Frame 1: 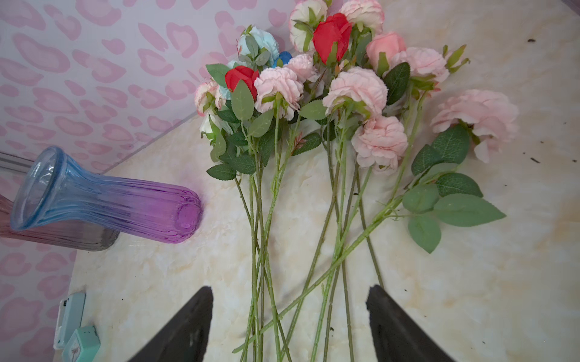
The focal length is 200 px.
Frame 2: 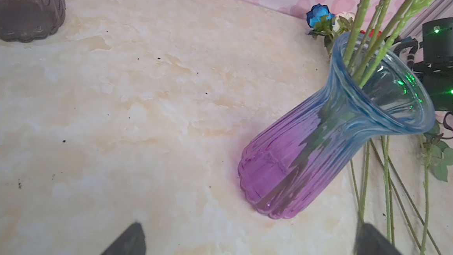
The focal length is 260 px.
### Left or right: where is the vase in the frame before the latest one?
left

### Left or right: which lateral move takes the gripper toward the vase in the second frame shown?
right

